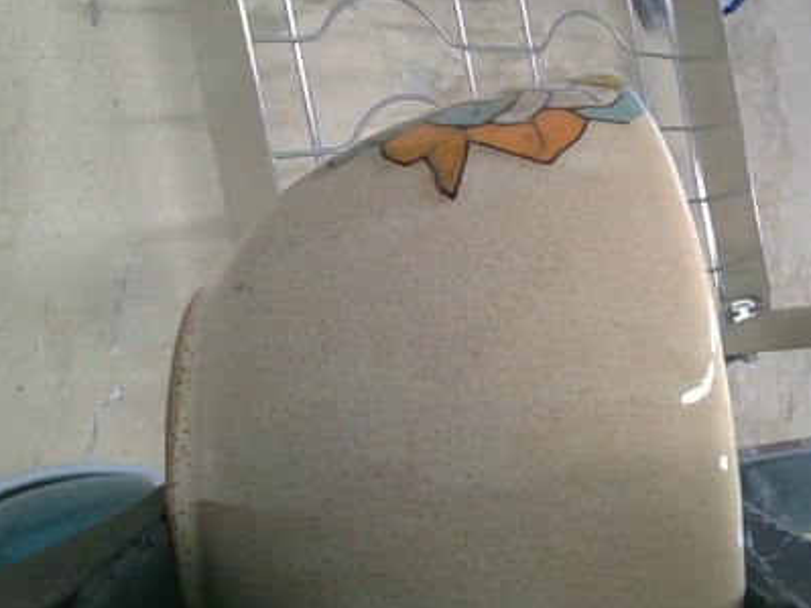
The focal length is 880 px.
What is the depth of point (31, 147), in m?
0.268
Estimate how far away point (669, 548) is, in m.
0.086
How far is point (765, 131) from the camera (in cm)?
63.8
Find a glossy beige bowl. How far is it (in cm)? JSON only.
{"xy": [456, 495], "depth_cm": 8.7}
